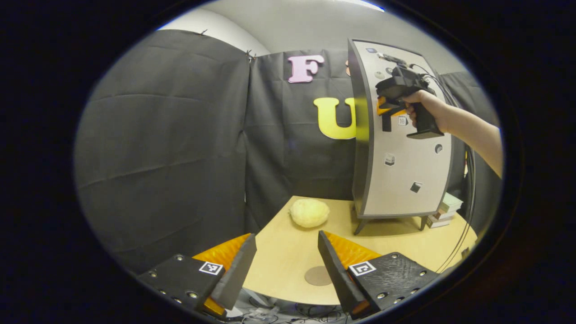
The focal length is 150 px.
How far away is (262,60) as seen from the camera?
951 mm

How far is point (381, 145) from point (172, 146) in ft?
2.925

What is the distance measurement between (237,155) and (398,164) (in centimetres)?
90.8

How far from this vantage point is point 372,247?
403mm

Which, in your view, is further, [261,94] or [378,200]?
[261,94]

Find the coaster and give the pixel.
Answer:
[318,275]

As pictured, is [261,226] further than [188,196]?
Yes

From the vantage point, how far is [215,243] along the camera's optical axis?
738 millimetres

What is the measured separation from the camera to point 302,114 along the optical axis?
0.930m

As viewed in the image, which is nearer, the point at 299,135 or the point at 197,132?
the point at 197,132

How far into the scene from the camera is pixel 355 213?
697 millimetres

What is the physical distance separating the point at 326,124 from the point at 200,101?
0.790m

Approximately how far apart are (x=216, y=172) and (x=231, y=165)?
12.4cm

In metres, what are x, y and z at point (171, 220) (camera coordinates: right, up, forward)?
(-0.613, -0.345, 0.509)

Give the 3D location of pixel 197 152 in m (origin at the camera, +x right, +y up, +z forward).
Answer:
(-0.493, 0.062, 0.676)

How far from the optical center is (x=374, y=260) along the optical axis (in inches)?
2.55

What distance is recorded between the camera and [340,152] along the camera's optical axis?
87.5 cm

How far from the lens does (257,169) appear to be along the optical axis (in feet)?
3.351
